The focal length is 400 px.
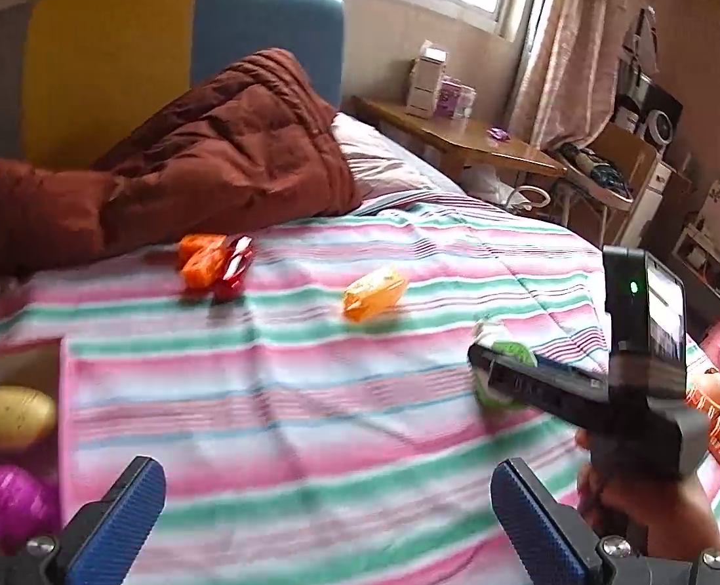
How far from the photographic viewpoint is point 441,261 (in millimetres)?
451

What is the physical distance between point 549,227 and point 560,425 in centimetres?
46.9

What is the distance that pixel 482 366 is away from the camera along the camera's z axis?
0.280 metres

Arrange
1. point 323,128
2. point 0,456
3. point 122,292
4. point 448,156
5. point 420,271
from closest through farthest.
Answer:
point 0,456
point 122,292
point 420,271
point 323,128
point 448,156

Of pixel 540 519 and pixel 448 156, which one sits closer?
pixel 540 519

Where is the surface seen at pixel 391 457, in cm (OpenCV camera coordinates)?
(2.1, 10.4, 23.9)

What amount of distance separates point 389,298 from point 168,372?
0.630 feet

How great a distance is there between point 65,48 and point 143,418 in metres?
0.837

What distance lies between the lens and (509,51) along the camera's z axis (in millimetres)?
1424

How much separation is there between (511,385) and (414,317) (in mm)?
156

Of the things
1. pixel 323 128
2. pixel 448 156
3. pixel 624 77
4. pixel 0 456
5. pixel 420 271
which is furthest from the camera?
pixel 624 77

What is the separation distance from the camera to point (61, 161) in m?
0.659

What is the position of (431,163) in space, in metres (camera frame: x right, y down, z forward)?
(0.188, -0.336, 0.998)

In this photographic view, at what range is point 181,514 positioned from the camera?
0.173 m

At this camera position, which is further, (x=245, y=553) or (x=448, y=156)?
(x=448, y=156)

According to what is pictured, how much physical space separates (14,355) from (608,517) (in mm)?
386

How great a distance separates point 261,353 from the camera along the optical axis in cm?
28.3

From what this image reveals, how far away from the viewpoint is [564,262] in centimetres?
56.3

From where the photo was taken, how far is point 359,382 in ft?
0.939

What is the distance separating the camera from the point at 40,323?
0.244 metres

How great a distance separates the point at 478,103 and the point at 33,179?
1613 millimetres

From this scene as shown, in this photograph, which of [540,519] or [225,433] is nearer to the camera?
[540,519]

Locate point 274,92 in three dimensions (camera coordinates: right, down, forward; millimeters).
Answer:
(-114, -287, 513)
